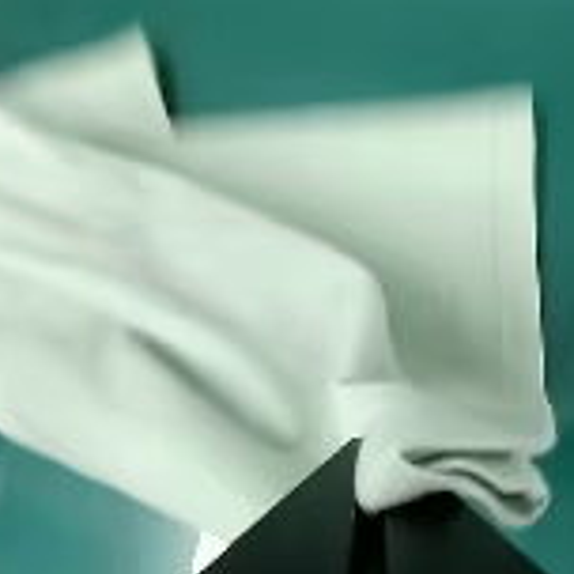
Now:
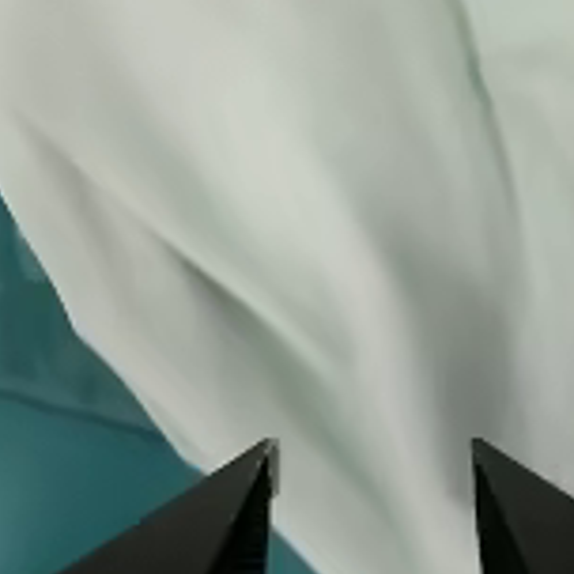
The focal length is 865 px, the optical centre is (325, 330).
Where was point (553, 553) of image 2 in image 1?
on the gripper
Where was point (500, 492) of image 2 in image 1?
on the gripper
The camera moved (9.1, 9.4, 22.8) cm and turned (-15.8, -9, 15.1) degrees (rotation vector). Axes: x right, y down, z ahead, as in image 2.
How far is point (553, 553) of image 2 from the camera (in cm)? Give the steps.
Same point in image 1: it moves with the camera, so can't triangulate
Estimated depth ≈ 12.8 cm
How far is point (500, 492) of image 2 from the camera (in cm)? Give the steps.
Same point in image 1: it moves with the camera, so can't triangulate
Estimated depth ≈ 15.6 cm
